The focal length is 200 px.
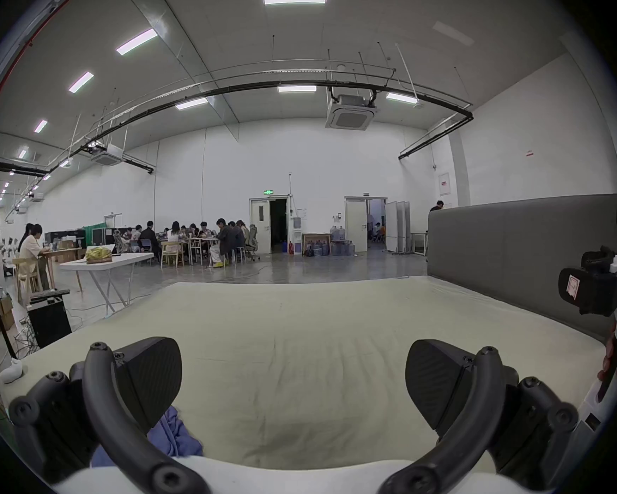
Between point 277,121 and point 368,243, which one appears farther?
point 368,243

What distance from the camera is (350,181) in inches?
290.27

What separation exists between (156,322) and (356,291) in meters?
1.066

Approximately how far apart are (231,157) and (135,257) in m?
7.200

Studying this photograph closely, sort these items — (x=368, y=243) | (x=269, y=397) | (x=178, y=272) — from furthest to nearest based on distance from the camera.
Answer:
1. (x=368, y=243)
2. (x=178, y=272)
3. (x=269, y=397)

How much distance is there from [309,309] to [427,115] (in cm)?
904.9

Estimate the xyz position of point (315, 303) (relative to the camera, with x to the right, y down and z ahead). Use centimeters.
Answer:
(3.7, 28.4, 98.5)

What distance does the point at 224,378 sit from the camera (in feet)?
1.340

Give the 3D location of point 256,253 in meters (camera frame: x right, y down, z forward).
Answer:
(-1.931, 0.229, 7.358)

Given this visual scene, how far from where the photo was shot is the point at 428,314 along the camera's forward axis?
29.12 inches

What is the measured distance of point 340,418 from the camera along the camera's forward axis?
300 mm

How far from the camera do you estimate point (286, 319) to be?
0.795 meters

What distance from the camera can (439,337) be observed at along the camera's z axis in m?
0.555

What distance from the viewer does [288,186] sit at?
7.218 m

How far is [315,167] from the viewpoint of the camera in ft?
23.729

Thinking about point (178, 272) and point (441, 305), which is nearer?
point (441, 305)

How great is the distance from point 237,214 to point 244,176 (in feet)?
4.841

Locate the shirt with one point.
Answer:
[175,434]
